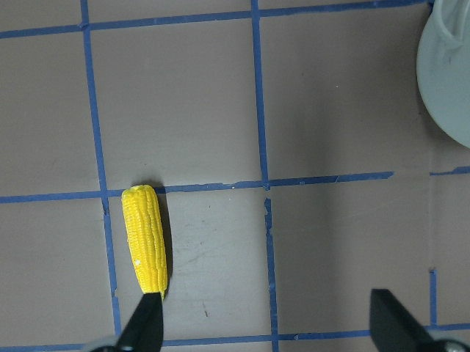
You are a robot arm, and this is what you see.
State whether the corn at <146, 247> appears left or right of the gripper. -> left
would 16 centimetres of forward travel leave the gripper short of the corn at <146, 247>
Reply YES or NO. -> YES
